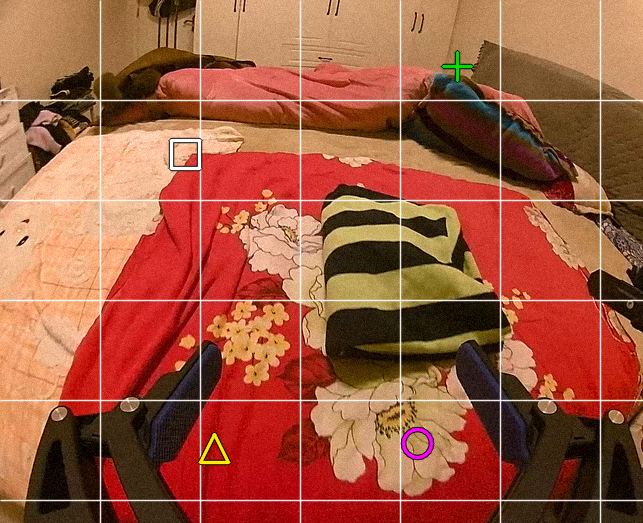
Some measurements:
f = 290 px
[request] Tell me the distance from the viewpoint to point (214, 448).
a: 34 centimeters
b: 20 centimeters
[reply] b: 20 centimeters
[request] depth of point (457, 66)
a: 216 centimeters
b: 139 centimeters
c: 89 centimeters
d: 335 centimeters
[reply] a: 216 centimeters
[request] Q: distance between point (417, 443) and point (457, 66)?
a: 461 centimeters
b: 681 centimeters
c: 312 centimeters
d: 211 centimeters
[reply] c: 312 centimeters
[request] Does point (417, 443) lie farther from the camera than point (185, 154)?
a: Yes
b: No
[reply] b: No
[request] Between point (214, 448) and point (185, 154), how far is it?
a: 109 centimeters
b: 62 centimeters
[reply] b: 62 centimeters
